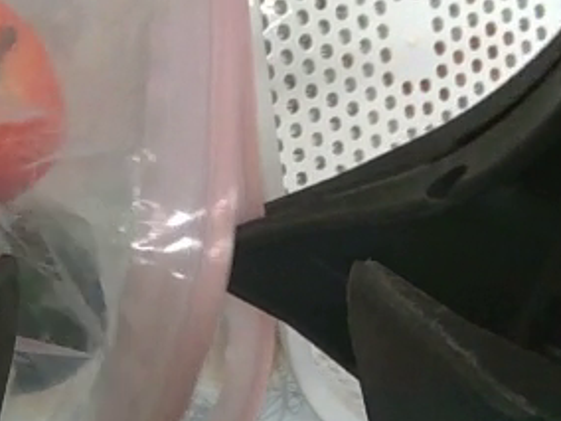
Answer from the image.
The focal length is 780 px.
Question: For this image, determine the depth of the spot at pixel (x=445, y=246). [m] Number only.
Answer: 0.159

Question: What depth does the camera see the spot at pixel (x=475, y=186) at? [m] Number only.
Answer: 0.146

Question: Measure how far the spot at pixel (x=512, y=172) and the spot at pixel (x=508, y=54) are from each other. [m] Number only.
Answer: 0.304

